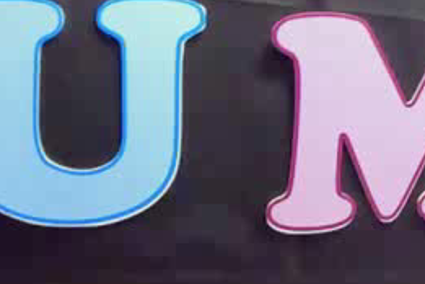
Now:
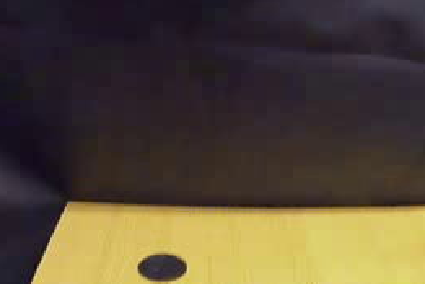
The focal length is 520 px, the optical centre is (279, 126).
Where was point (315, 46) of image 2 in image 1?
[146, 264]
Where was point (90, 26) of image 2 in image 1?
out of view
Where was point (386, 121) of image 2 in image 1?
out of view
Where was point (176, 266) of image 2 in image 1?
out of view
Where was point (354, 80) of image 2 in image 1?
out of view
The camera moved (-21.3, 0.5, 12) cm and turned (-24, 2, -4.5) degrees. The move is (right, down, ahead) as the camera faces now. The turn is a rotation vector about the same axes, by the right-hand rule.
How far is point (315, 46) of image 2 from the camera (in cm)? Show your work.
Match in image 1: (146, 264)
Lens distortion: too large to triangulate
Depth ≈ 47.3 cm
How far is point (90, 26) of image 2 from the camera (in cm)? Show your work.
Match in image 1: out of view, so can't triangulate
Depth ≈ 42.5 cm
